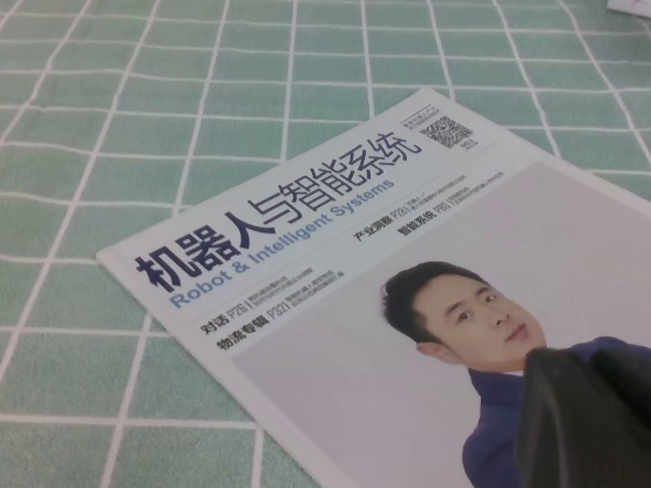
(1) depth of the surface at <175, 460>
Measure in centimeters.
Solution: 23.9 cm
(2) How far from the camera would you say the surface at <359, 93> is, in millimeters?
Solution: 431 mm
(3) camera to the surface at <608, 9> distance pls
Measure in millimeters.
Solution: 536 mm
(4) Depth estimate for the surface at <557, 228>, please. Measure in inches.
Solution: 13.3 in
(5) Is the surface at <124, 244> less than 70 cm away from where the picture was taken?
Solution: yes
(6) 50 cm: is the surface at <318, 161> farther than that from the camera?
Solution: no
